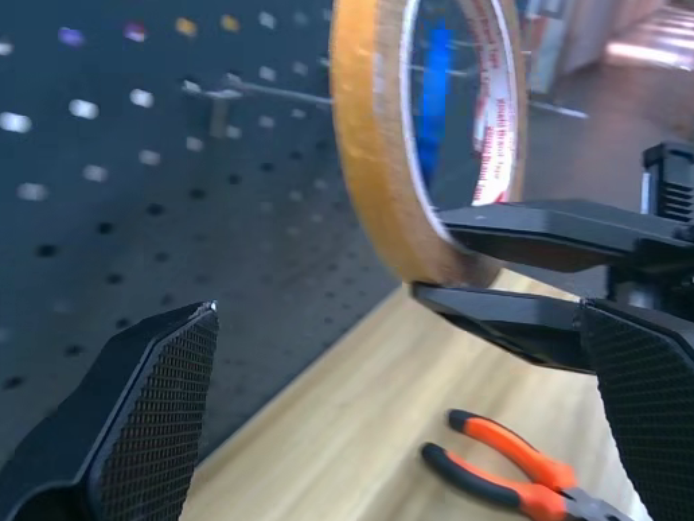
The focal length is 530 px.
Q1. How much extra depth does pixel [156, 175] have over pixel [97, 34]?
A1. Something like 0.041 meters.

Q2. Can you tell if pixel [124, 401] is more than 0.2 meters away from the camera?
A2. No

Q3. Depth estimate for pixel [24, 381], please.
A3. It's about 0.197 meters away.

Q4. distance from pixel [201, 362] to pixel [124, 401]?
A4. I get 0.028 meters.

